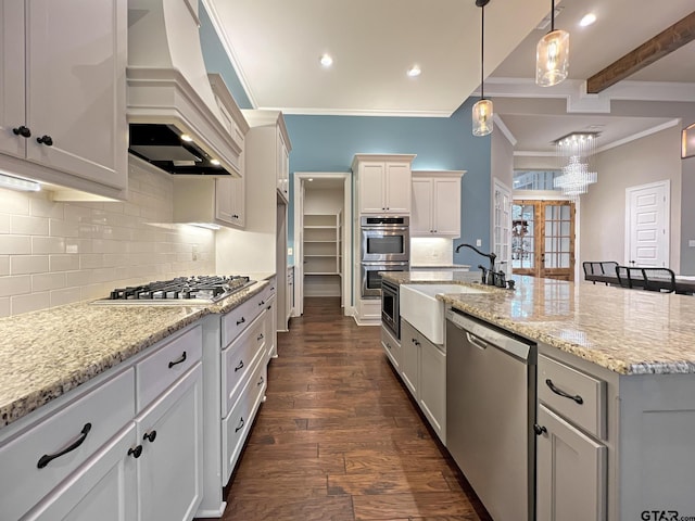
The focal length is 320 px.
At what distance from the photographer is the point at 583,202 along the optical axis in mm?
7957

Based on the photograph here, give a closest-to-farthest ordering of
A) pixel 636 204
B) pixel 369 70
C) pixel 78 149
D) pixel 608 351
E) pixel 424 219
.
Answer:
pixel 608 351, pixel 78 149, pixel 369 70, pixel 424 219, pixel 636 204

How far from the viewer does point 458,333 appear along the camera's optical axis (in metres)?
1.53

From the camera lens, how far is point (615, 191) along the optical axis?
707 centimetres

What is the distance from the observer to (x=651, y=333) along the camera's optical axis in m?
0.95

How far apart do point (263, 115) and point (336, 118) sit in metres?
2.47

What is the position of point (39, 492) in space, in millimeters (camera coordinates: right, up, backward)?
(-534, -402, -561)

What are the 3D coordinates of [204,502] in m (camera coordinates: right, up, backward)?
(-0.61, -1.03, -1.38)

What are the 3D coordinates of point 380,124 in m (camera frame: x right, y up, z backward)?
(0.56, 2.31, -5.48)

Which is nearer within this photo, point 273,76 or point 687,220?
point 273,76

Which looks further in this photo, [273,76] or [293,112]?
[293,112]

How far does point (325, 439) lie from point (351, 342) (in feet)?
6.55

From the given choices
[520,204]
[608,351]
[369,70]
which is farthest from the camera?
[520,204]

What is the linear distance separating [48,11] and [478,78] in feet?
15.3

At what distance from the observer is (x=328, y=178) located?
547 centimetres

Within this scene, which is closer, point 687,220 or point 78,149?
point 78,149

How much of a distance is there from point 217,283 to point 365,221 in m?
3.28

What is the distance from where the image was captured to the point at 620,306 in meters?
1.41

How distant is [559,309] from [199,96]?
1817 mm

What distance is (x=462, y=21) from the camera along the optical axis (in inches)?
127

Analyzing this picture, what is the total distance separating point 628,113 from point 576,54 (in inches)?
80.9

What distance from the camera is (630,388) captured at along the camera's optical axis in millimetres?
742

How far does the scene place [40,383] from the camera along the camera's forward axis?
57cm
